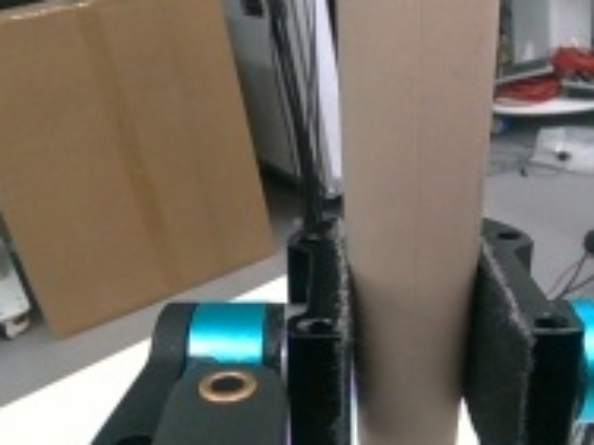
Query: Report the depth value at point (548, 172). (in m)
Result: It's 2.453 m away.
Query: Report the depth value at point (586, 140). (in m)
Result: It's 2.584 m away.
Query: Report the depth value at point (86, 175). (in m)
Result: It's 1.896 m away.
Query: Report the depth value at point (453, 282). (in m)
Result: It's 0.091 m away.
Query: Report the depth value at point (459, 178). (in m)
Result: It's 0.085 m away.
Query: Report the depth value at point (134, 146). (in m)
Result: It's 1.921 m away.
